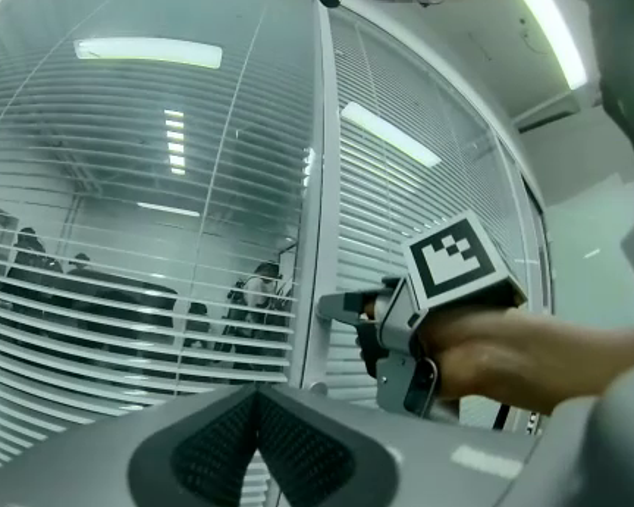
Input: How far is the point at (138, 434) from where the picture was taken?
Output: The camera is 3.8 centimetres from the point at (138, 434).
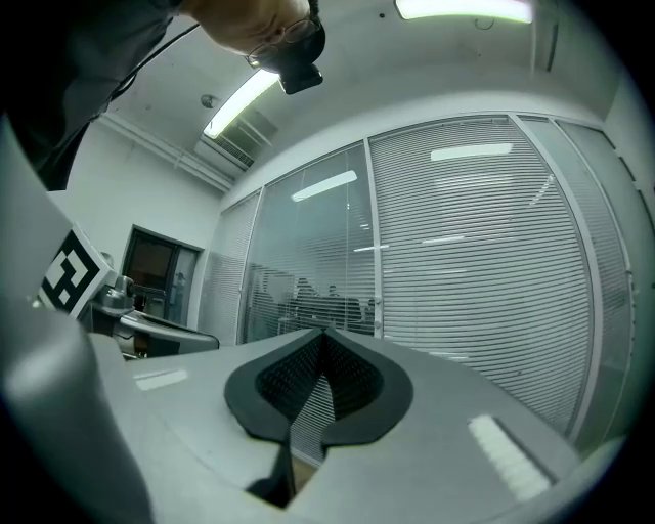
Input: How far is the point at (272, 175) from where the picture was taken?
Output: The camera is 155.3 centimetres from the point at (272, 175).
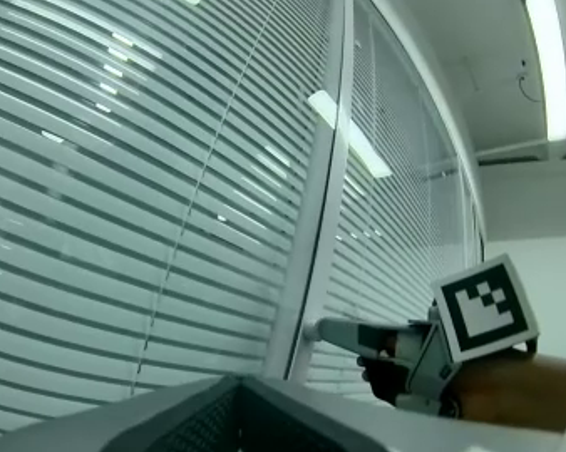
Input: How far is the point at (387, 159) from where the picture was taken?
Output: The camera is 60.9 centimetres from the point at (387, 159).
